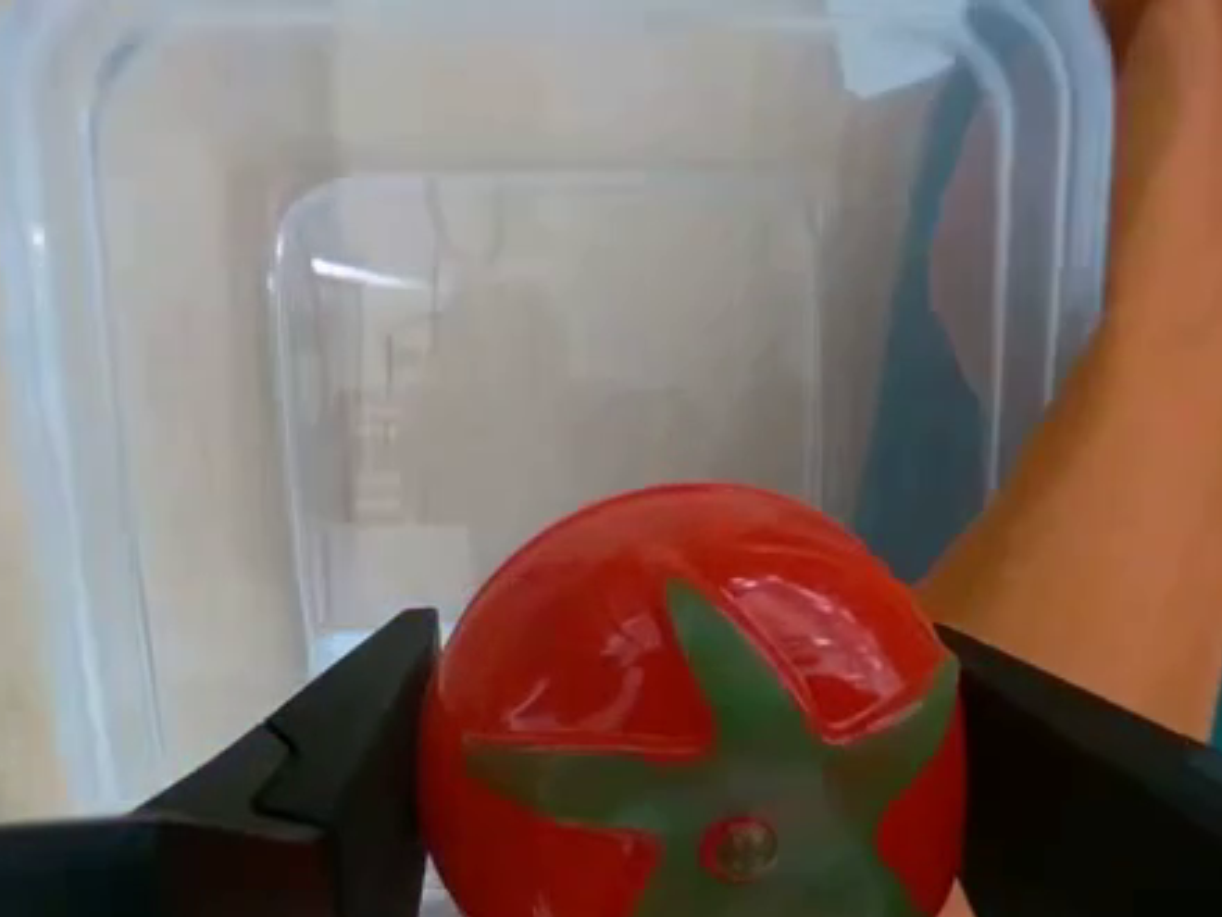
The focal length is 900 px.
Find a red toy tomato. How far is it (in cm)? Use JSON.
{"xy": [695, 732], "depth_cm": 7.4}
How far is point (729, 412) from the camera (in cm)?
21.5
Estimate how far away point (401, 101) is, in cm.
19.5
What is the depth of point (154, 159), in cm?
19.2
